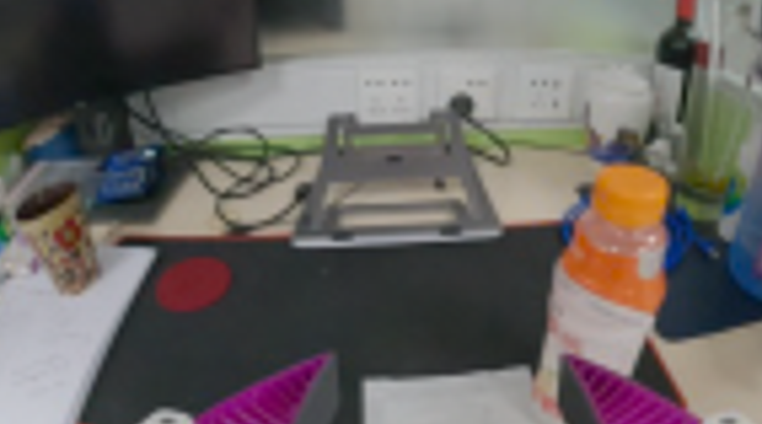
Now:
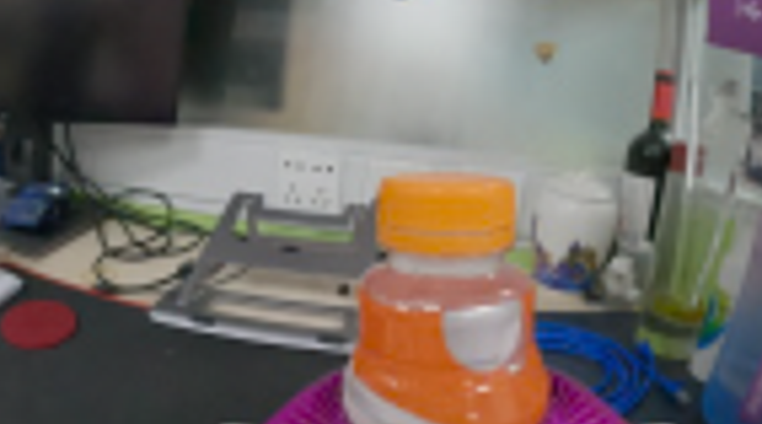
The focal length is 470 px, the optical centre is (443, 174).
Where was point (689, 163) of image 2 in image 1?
[712, 60]
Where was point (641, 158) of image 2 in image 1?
[670, 51]
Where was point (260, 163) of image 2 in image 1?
[342, 85]
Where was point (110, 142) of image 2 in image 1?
[189, 95]
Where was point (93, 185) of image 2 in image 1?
[178, 135]
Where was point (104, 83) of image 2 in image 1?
[182, 46]
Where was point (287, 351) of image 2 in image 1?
[419, 247]
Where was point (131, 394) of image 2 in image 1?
[313, 316]
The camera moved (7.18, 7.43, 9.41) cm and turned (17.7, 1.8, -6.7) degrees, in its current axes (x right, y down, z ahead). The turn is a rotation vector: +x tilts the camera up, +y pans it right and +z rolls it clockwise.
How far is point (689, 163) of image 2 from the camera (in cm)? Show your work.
In image 1: (712, 60)
Lens distortion: too large to triangulate
Depth ≈ 47.0 cm
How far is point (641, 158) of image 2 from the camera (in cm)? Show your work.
In image 1: (670, 51)
Lens distortion: too large to triangulate
Depth ≈ 54.5 cm
